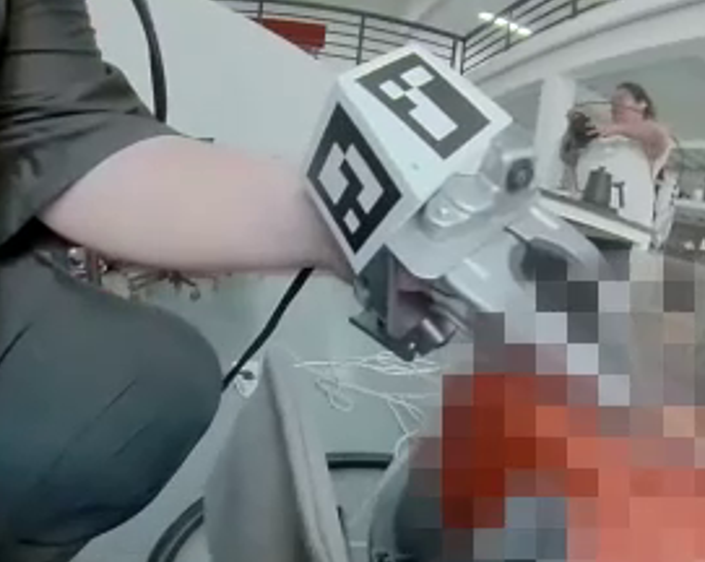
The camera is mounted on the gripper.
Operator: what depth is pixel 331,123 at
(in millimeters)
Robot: 189 millimeters.
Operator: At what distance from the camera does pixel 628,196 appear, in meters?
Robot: 1.581 meters.
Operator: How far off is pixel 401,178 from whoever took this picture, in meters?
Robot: 0.173 meters.
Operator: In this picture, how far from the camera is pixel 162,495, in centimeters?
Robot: 58.3 centimeters.
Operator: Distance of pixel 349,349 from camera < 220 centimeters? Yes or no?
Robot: Yes.
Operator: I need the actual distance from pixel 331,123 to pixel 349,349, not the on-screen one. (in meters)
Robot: 1.383 meters.
